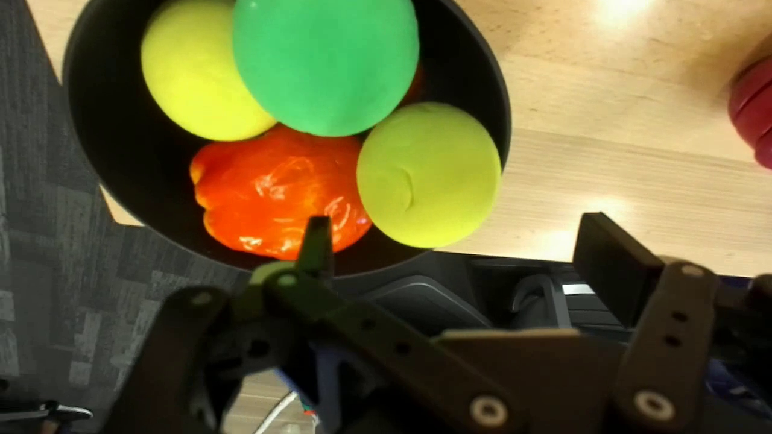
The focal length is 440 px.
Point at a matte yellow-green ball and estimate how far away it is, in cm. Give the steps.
Pixel: (430, 163)
Endpoints: (406, 107), (452, 243)
Apparent size = sqrt((452 - 406)**2 + (243 - 107)**2) = 144 px
Real size ~ 5.8 cm
Distance from the camera = focal length * real size / apparent size = 440 * 5.8 / 144 = 17.7 cm
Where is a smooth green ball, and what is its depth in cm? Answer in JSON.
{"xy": [325, 52], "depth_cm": 13.6}
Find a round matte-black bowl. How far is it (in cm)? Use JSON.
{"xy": [140, 149], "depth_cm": 19.5}
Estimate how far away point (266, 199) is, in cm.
19.2
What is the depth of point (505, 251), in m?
0.348
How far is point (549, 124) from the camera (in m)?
0.255
